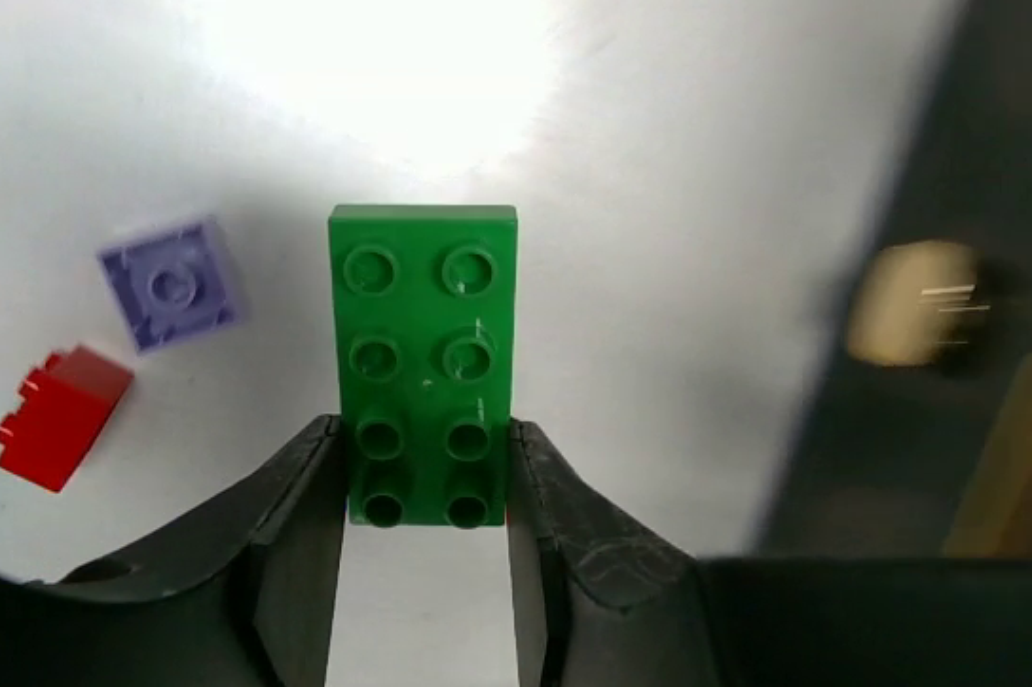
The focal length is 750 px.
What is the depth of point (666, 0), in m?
0.23
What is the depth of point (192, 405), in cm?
24.3
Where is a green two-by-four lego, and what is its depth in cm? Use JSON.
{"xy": [425, 336], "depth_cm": 13.7}
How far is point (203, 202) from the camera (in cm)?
22.7
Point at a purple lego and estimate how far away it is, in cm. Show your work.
Pixel: (169, 287)
Opposite edges: (119, 302), (227, 266)
Apparent size = √((227 - 119)² + (302 - 266)²) = 114 px
True size ≈ 3.2 cm
Distance = focal length × true size / apparent size = 750 × 3.2 / 114 = 21.1 cm
